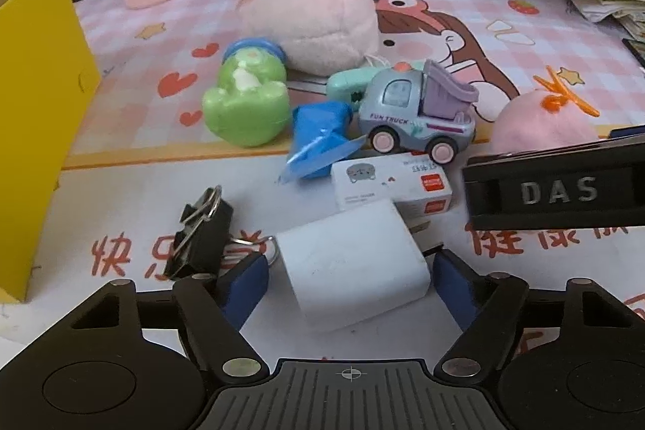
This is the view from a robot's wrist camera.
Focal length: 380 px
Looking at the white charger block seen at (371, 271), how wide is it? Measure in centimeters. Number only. 4.7
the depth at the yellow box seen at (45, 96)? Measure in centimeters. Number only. 18.4
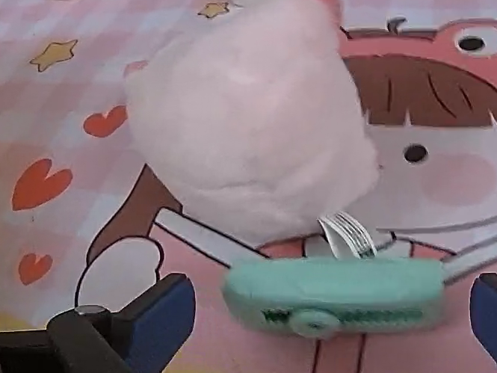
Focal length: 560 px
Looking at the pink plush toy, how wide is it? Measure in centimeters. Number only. 7.0
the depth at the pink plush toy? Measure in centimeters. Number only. 15.6
